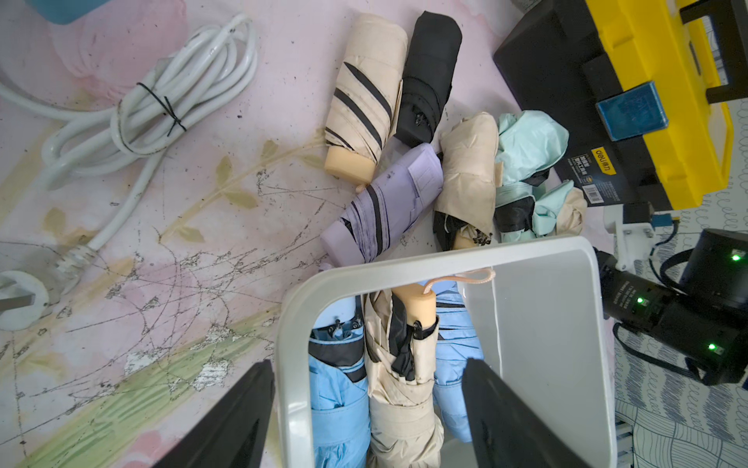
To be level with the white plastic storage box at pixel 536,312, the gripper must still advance 0.156 meters.
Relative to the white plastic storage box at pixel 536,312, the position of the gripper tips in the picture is lower.
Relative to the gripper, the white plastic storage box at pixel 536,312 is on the right.
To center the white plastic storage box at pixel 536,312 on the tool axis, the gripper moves 0.185 meters to the right and 0.121 meters down.
